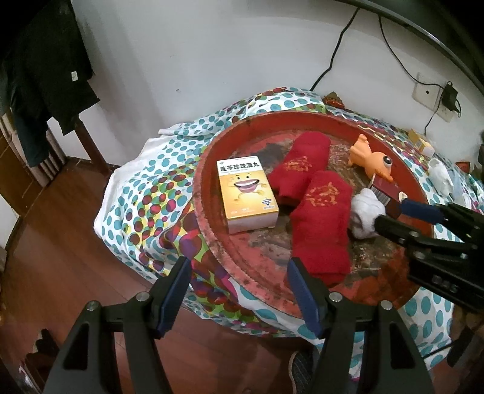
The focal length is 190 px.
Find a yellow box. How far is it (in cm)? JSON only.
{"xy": [251, 207], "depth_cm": 17.6}
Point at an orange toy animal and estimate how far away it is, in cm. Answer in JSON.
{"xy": [377, 163], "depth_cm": 19.7}
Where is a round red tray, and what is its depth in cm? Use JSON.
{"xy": [254, 257], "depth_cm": 17.5}
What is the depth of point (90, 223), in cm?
98.4
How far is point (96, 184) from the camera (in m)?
1.19
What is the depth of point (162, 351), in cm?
59.3
